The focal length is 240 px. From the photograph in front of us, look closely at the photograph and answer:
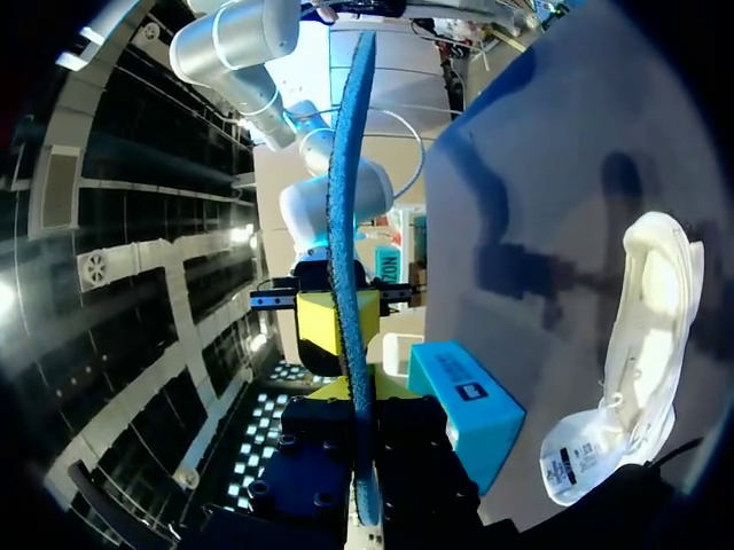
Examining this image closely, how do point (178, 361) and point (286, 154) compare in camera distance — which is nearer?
point (286, 154)

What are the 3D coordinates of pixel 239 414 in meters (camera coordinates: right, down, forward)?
(-4.034, 4.287, 6.170)

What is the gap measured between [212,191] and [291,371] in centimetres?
670.3

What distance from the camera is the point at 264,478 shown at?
4.7 cm

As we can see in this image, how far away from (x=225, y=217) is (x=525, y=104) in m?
7.86

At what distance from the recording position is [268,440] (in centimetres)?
554.4

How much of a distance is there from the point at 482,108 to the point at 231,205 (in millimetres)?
7995

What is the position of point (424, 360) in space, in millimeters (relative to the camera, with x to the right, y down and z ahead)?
(149, 197, 567)

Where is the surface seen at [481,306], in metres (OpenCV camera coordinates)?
(0.274, 0.061, 0.524)

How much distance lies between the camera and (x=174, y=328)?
447.2 centimetres

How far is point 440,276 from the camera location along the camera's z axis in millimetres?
790

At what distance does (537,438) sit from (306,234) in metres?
0.51

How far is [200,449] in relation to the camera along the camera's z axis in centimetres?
401.3

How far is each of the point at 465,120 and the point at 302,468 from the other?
2.300 feet

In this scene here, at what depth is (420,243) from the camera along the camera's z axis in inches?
68.56

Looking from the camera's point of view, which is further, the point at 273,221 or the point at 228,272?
the point at 228,272

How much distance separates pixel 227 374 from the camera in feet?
20.73

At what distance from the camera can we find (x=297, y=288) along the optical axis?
195 mm

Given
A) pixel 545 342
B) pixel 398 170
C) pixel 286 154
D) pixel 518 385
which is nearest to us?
pixel 545 342

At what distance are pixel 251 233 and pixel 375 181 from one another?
26.758 feet

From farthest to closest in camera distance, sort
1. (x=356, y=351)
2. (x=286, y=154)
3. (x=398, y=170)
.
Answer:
1. (x=398, y=170)
2. (x=286, y=154)
3. (x=356, y=351)

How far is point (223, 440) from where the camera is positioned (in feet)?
16.50

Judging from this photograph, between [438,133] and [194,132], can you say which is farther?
[194,132]
